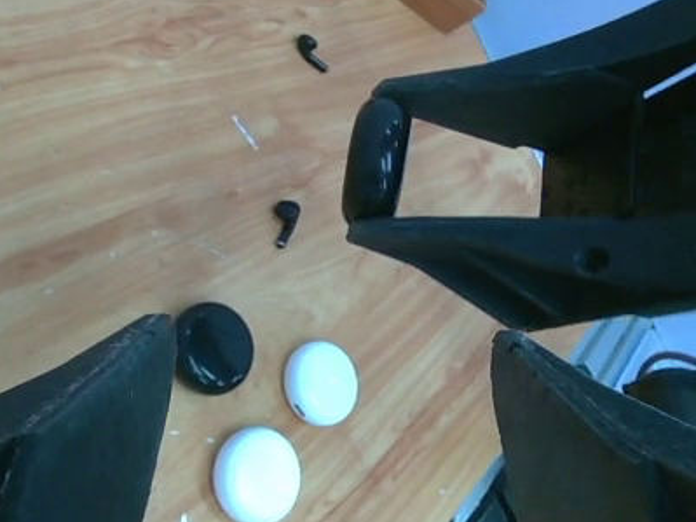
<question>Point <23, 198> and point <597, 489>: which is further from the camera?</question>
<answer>point <23, 198></answer>
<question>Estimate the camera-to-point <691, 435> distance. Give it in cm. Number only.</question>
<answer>8.9</answer>
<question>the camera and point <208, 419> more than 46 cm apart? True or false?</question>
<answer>False.</answer>
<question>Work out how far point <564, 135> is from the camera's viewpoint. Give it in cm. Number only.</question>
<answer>25.9</answer>
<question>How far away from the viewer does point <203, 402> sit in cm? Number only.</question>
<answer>35.9</answer>
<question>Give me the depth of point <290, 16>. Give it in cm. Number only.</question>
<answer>50.6</answer>
